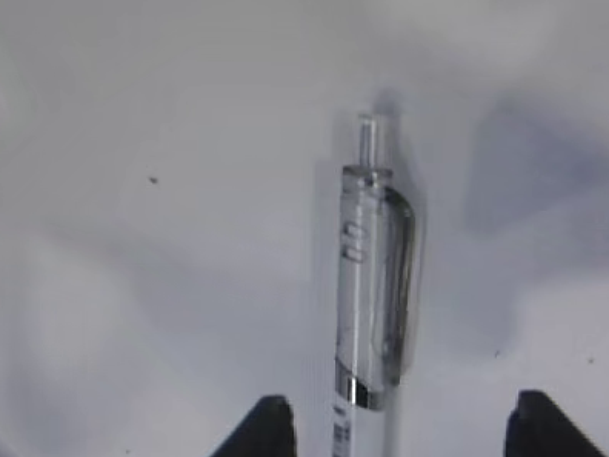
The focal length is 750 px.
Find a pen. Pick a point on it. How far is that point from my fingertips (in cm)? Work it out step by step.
Where the fingertips would meet: at (393, 415), depth ≈ 12.1 cm
Pen: at (376, 213), depth ≈ 15.8 cm
Ahead = object depth - fingertip depth = 15.8 - 12.1 = 3.7 cm
Right of the fingertips ≈ -0.4 cm
Down from the fingertips ≈ -3.5 cm
Straight-line distance = sqrt(ahead^2 + right^2 + down^2) = sqrt(3.7^2 + (-0.4)^2 + (-3.5)^2) = 5.1 cm
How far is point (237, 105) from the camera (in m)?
0.166
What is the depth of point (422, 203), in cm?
16.4
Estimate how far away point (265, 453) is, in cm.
9.5
